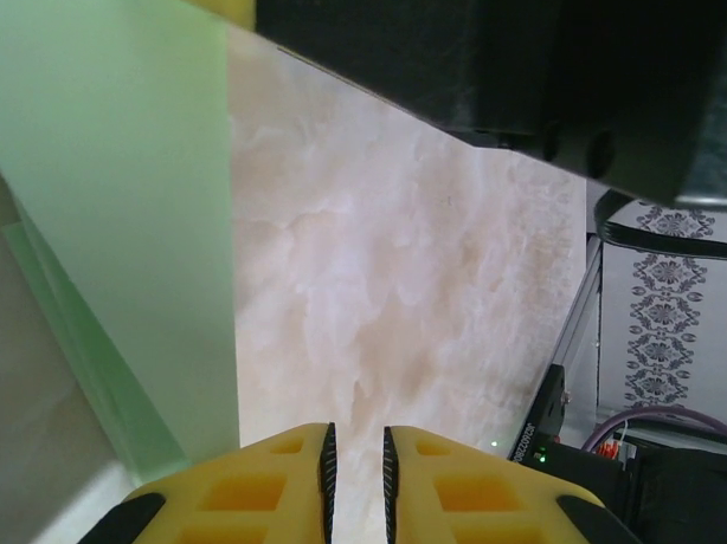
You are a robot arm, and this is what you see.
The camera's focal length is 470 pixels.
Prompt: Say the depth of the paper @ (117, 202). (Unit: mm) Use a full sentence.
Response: Judging by eye, the paper @ (117, 202) is 88 millimetres from the camera.

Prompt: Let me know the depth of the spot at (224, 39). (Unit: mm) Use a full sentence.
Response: Relative to the camera, the spot at (224, 39) sits at a depth of 103 millimetres.

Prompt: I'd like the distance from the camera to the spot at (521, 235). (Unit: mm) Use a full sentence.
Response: The z-distance from the camera to the spot at (521, 235) is 298 millimetres.

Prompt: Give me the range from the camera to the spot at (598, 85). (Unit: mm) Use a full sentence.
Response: The distance between the lens and the spot at (598, 85) is 63 millimetres.

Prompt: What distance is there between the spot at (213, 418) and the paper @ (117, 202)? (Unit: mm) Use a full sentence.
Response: The real-world distance between the spot at (213, 418) and the paper @ (117, 202) is approximately 55 millimetres.

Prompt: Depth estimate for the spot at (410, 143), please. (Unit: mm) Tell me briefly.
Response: The spot at (410, 143) sits 174 millimetres from the camera.

